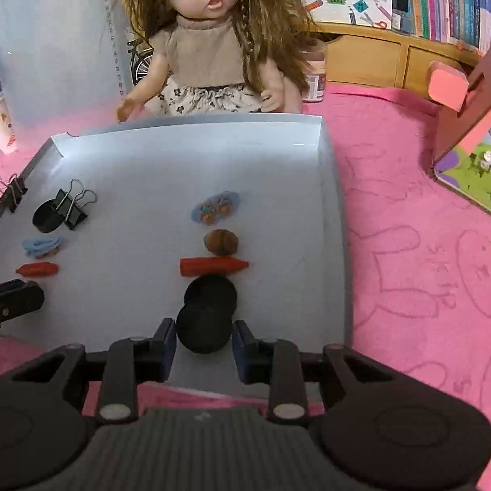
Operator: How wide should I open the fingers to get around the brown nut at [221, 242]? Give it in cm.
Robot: 2.3 cm
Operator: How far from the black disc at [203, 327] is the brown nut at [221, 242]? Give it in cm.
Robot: 6.6 cm
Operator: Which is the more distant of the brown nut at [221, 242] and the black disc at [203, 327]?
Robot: the brown nut
